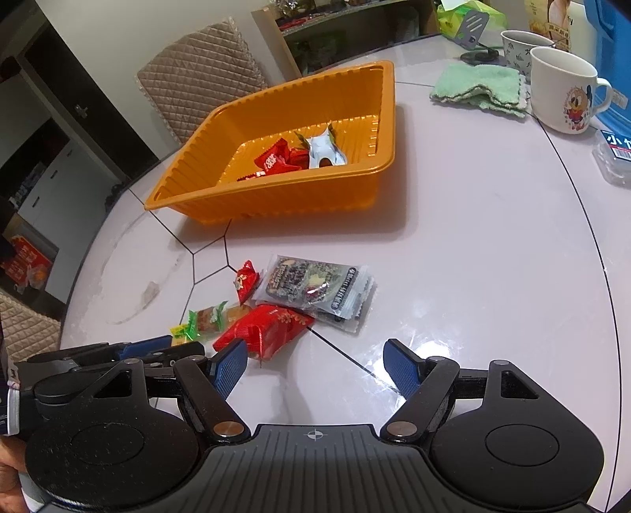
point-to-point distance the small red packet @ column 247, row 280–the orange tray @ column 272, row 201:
3.2 in
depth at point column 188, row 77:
33.6 in
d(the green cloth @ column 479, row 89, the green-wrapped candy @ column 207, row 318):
15.2 in
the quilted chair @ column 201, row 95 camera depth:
36.2 in
